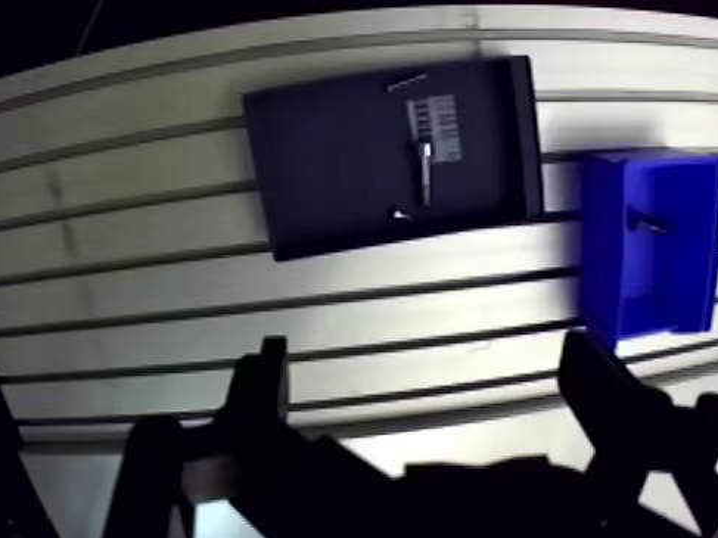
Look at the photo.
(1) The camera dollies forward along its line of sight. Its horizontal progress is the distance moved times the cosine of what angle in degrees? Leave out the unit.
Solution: 70
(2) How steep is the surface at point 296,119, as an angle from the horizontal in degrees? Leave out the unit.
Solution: 1
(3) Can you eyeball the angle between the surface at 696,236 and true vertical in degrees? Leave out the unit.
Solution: 3
